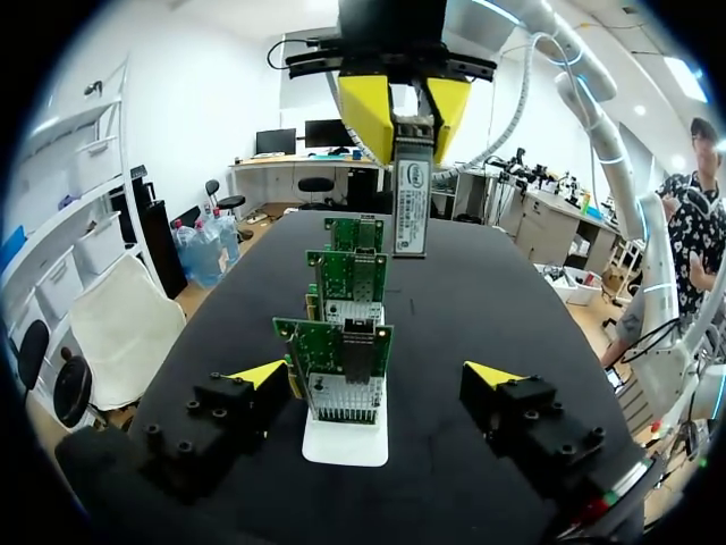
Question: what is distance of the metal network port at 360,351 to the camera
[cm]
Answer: 11.9 centimetres.

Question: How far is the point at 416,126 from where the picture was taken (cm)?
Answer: 7.1 centimetres.

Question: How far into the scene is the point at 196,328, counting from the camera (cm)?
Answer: 28.0 centimetres.

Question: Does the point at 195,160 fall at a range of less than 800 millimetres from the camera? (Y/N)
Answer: N.

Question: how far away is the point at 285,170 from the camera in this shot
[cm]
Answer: 284.9 centimetres.

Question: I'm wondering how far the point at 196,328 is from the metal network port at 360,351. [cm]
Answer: 30.7 centimetres.

